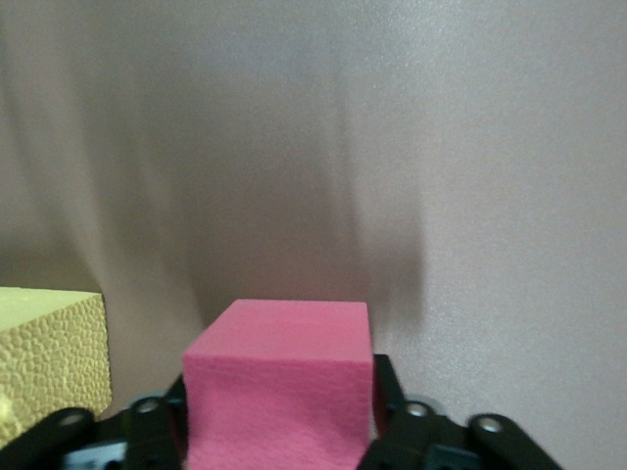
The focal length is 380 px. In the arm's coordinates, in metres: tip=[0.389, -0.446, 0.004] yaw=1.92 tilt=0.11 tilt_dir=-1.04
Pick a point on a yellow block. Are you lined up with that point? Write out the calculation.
Yellow block: pixel (53, 330)
Going straight down, the gripper lands at: (292, 382)
Error right in the picture ≈ -0.094 m
Error up in the picture ≈ 0.027 m
Picture right, in the arm's axes = (cos(yaw), sin(yaw)) = (cos(1.92), sin(1.92)) = (-0.342, 0.940)
Picture up, in the arm's axes = (-sin(yaw), cos(yaw)) = (-0.940, -0.342)
Move = error right × picture right + error up × picture up = -0.094 × (-0.342, 0.940) + 0.027 × (-0.940, -0.342) = (0.007, -0.098) m
Target = tip + move = (0.389, -0.446) + (0.007, -0.098) = (0.396, -0.544) m
Distance to move = √(0.007² + (-0.098)²) = 0.098 m
Lined up (within 0.02 m)? 0.098 ≥ 0.02, so no
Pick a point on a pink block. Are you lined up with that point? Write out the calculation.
Pink block: pixel (277, 374)
Going straight down, the gripper lands at: (292, 382)
Error right in the picture ≈ 0.005 m (measured in the arm's xy plane; from this camera angle, the point appears left of the landing spot)
Error up in the picture ≈ 0.028 m
Picture right, in the arm's axes = (cos(yaw), sin(yaw)) = (cos(1.92), sin(1.92)) = (-0.342, 0.940)
Picture up, in the arm's axes = (-sin(yaw), cos(yaw)) = (-0.940, -0.342)
Move = error right × picture right + error up × picture up = 0.005 × (-0.342, 0.940) + 0.028 × (-0.940, -0.342) = (-0.028, -0.005) m
Target = tip + move = (0.389, -0.446) + (-0.028, -0.005) = (0.361, -0.451) m
Distance to move = √((-0.028)² + (-0.005)²) = 0.028 m
Lined up (within 0.02 m)? 0.028 ≥ 0.02, so no
